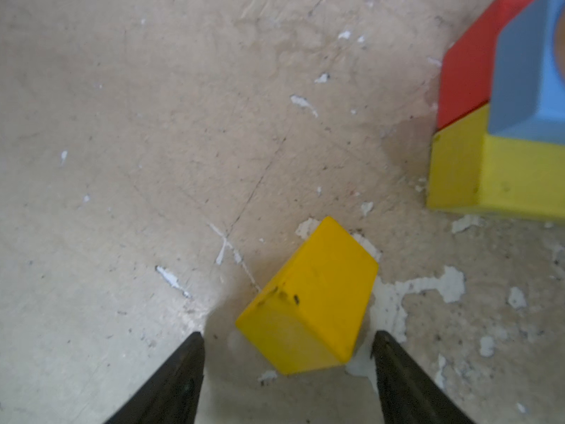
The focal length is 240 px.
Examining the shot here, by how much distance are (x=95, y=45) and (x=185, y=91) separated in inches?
1.74

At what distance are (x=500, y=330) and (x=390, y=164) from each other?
7.8cm

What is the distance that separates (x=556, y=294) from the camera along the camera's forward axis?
0.095 m

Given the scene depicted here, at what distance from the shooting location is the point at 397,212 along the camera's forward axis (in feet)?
0.322

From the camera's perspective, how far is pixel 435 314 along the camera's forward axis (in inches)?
3.82

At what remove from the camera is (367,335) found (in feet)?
0.322

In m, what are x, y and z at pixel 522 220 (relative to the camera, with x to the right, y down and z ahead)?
(0.099, 0.003, 0.096)

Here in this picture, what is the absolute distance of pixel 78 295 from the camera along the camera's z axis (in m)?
0.104

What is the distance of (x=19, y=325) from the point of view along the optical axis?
0.105 metres

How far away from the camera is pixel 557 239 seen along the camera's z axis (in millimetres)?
95

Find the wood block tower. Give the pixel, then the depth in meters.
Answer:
[533,175], 0.067 meters

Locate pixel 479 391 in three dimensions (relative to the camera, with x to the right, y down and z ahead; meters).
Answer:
(0.081, 0.069, 0.096)

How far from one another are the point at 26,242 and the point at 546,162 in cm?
19.3

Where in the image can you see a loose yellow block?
[310, 297]

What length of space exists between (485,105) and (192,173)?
0.348 feet

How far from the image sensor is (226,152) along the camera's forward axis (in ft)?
0.334
